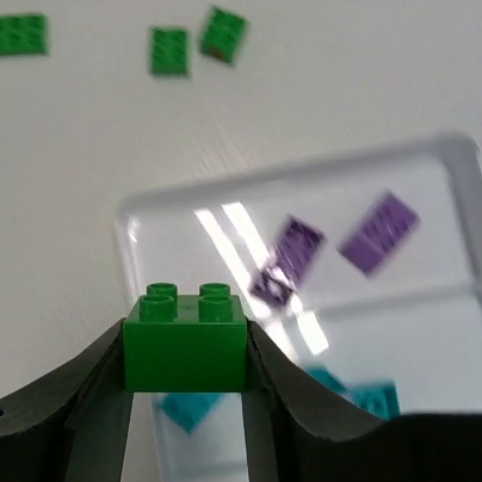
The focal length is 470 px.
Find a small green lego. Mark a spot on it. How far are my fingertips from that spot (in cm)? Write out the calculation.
Where the fingertips would meet: at (189, 331), depth ≈ 14.9 cm
Small green lego: at (226, 28), depth ≈ 37.3 cm
Forward = object depth - fingertip depth = 37.3 - 14.9 = 22.4 cm
Right of the fingertips ≈ 2.0 cm
Down from the fingertips ≈ -21.8 cm
Distance = √(forward² + right² + down²) = √(22.4² + 2.0² + (-21.8)²) = 31.3 cm
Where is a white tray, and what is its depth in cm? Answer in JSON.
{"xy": [427, 325], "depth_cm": 35.7}
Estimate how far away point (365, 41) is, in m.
0.388
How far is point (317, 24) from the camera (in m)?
0.390
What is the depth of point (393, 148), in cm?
37.6
